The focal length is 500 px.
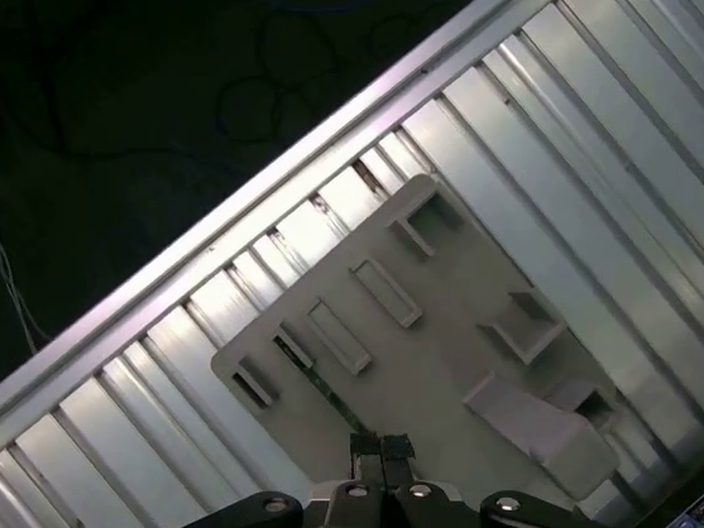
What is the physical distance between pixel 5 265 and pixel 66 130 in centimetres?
34.9

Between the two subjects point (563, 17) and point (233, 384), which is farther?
point (563, 17)

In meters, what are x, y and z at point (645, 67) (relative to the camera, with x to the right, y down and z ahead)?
(0.223, -0.149, 0.376)

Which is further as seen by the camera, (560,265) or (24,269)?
(24,269)

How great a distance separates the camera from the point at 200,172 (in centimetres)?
118.1

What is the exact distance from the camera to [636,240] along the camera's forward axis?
0.373 metres

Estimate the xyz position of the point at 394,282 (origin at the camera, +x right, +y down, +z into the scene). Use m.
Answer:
(0.029, 0.013, 0.345)

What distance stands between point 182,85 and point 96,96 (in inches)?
8.09

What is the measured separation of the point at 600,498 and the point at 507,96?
306 mm

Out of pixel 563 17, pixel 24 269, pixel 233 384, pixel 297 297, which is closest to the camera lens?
pixel 233 384

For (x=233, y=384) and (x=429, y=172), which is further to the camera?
(x=429, y=172)

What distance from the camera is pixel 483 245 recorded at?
362mm

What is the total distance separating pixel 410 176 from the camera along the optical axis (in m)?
0.368

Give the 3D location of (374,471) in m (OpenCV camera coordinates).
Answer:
(0.006, 0.057, 0.137)

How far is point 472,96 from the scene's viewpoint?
37.2 cm

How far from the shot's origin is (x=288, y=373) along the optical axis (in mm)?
351

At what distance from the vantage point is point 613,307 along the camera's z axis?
370 millimetres

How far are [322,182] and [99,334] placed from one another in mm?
195

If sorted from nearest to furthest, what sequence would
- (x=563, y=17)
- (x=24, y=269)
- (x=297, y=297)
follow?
(x=297, y=297) < (x=563, y=17) < (x=24, y=269)

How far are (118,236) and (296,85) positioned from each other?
21.86 inches

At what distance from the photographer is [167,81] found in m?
1.185

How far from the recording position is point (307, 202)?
1.192ft

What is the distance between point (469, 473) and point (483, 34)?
32.3 cm
